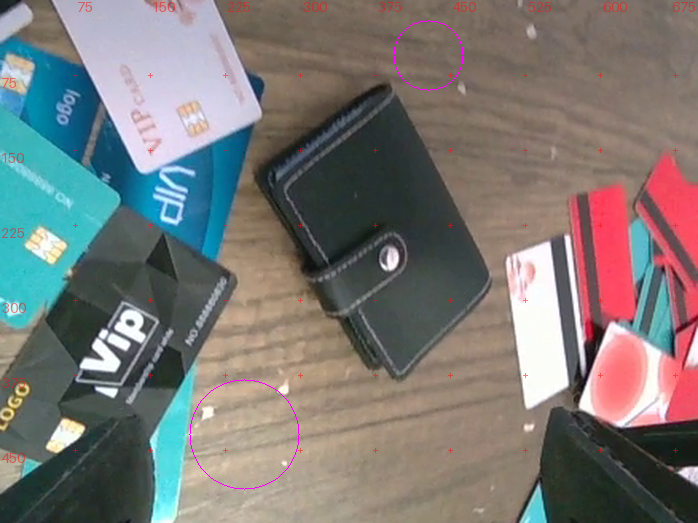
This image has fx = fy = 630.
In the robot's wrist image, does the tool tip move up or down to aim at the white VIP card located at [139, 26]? up
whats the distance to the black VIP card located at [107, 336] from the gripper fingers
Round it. approx. 14 cm
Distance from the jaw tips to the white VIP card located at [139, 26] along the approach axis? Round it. approx. 15 cm
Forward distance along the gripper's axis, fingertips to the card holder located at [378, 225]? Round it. approx. 16 cm
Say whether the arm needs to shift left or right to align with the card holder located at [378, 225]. right
